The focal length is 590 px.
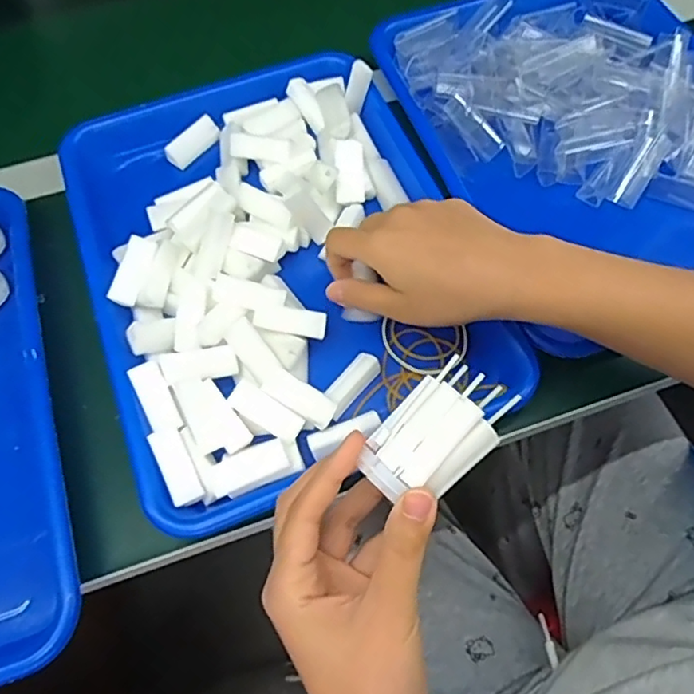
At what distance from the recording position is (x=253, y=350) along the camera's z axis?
35.9 centimetres

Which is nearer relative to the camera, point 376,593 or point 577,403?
point 376,593

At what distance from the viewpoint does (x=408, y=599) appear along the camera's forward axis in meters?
0.251

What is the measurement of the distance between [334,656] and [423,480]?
3.16 inches

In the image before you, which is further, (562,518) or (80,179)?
(562,518)

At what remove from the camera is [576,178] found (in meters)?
0.444

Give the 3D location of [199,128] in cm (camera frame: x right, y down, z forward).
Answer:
(-11.7, -17.3, 47.0)

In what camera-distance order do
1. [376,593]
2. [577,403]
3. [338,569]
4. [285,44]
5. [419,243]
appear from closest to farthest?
1. [376,593]
2. [338,569]
3. [419,243]
4. [577,403]
5. [285,44]

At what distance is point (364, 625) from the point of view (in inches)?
9.82

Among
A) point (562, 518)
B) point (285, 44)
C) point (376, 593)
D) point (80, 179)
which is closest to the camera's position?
point (376, 593)

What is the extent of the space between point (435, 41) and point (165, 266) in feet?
0.984

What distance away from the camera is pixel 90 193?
44.1 cm

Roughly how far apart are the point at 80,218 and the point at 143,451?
191 millimetres

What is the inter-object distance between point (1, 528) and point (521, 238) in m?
0.368

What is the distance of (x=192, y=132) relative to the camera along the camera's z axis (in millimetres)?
469

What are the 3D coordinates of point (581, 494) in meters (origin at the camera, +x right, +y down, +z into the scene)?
(0.218, 0.137, 0.550)

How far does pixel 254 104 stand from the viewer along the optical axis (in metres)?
0.474

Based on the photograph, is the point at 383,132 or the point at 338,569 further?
the point at 383,132

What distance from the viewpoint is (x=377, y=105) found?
0.462 m

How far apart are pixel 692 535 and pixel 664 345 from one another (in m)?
0.269

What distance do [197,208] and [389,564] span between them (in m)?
0.287

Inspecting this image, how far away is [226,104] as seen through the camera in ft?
1.558

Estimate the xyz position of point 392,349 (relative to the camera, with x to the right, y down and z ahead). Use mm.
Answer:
(30, 2, 394)
